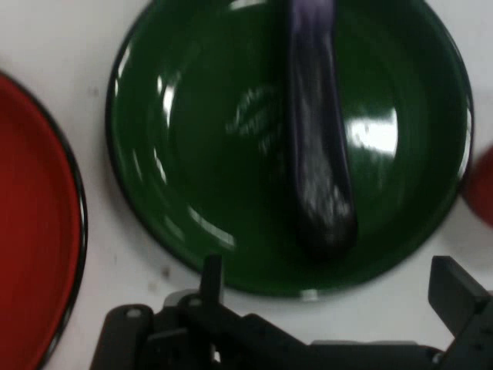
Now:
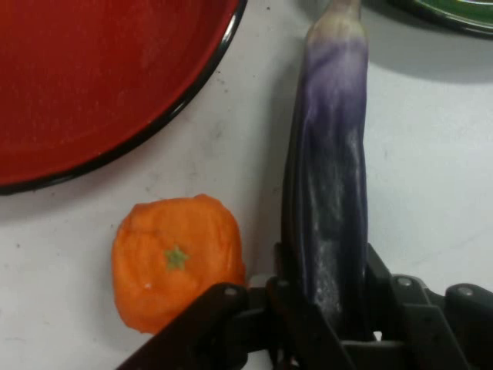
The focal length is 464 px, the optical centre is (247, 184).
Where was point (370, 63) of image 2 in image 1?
hidden
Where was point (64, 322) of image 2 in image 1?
out of view
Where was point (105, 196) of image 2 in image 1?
out of view
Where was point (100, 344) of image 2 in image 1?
out of view
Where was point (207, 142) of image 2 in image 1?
out of view
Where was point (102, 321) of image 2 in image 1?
out of view
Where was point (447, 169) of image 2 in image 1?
out of view
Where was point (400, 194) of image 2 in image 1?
out of view
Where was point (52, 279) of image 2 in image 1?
out of view
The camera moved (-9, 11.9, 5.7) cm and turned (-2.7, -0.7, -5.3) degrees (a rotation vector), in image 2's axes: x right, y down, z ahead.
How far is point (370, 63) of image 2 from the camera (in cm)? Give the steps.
Same point in image 1: hidden, so can't triangulate
Estimated depth ≈ 23.6 cm
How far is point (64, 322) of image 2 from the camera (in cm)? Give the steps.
Same point in image 1: out of view, so can't triangulate
Estimated depth ≈ 22.3 cm
